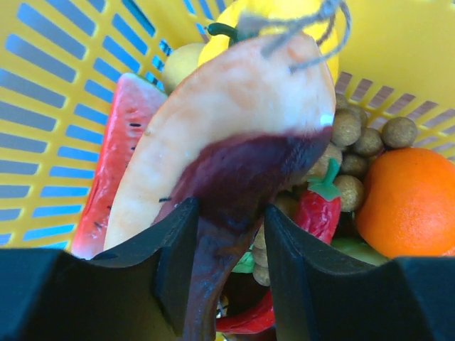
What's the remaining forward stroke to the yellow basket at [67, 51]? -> 7.1cm
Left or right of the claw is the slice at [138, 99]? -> Left
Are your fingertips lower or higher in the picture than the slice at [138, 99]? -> Lower
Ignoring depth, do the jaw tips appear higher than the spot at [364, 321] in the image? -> Yes
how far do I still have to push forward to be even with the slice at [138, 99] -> 8.9cm
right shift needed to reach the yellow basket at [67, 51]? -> No
